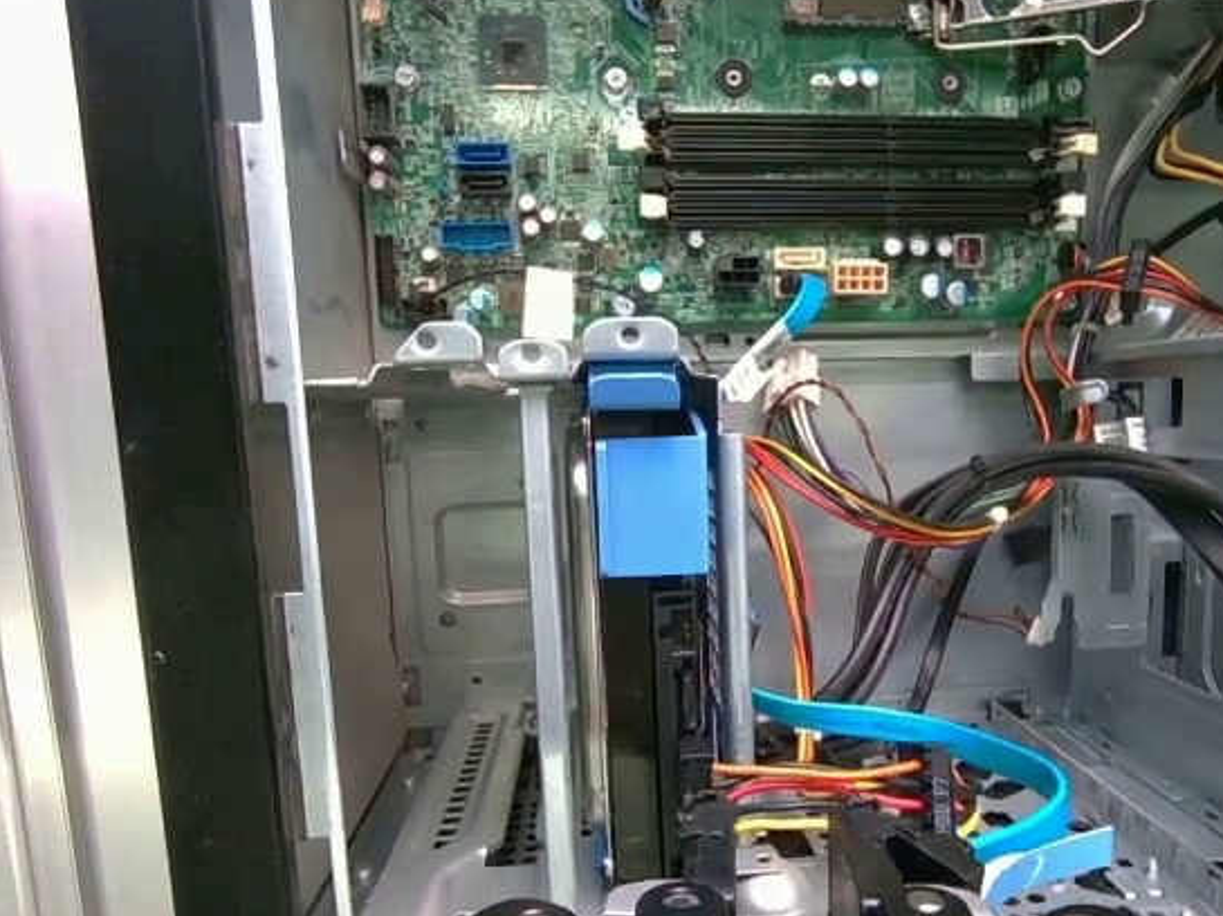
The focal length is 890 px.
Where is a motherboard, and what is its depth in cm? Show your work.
Location: (687, 138)
Edge pixels: (362, 150), (1067, 150)
Size in the image = 1067 − 362 = 705 px
True size ≈ 23.7 cm
Distance from the camera = focal length × true size / size in the image = 890 × 23.7 / 705 = 29.9 cm
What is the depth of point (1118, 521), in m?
0.297
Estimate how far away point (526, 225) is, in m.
0.290
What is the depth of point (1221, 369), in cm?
25.7
